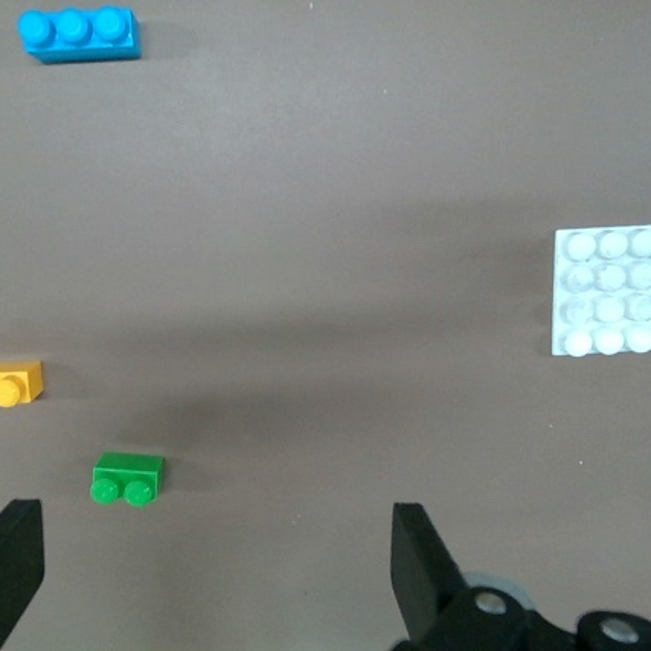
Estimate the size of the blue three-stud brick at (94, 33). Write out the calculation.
Physical size ≈ 9.6 cm
Edges: (22, 37), (138, 32)
Size in the image = sqrt((138 - 22)^2 + (37 - 32)^2) = 116 px
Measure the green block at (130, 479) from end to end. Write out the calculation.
Physical size ≈ 6.6 cm
Edges: (93, 476), (161, 482)
Size in the image = sqrt((161 - 93)^2 + (482 - 476)^2) = 68 px
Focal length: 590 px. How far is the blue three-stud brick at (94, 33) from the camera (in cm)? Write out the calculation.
Depth = focal length * physical size / size in the image = 590 * 9.6 / 116 = 48.8 cm
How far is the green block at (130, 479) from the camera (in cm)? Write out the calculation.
Depth = focal length * physical size / size in the image = 590 * 6.6 / 68 = 57.3 cm
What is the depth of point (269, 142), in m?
0.559
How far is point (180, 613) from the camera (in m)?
0.641
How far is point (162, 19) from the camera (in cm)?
53.9
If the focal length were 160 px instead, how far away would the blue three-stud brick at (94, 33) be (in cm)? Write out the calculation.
Depth = focal length * physical size / size in the image = 160 * 9.6 / 116 = 13.2 cm
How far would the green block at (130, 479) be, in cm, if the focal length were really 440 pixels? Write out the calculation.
Depth = focal length * physical size / size in the image = 440 * 6.6 / 68 = 42.7 cm
